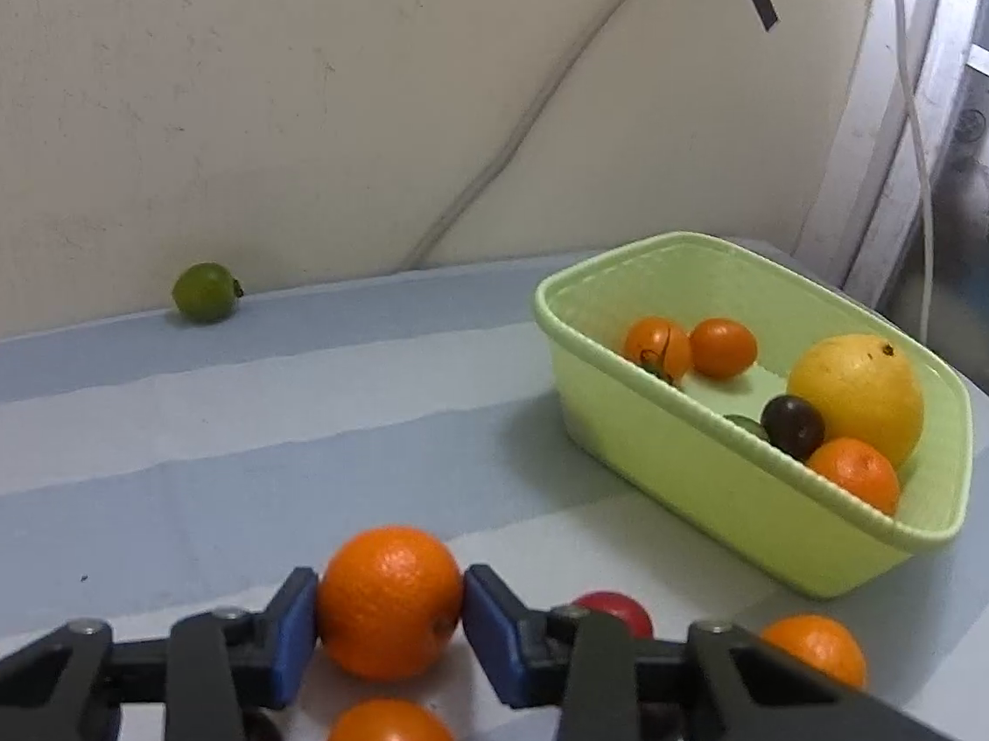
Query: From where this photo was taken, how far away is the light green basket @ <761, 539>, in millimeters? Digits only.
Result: 187
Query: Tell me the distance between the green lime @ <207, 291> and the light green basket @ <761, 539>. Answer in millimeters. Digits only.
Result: 254
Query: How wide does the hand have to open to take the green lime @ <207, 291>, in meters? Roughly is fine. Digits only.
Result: 0.03
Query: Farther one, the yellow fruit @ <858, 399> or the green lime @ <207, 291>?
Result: green lime
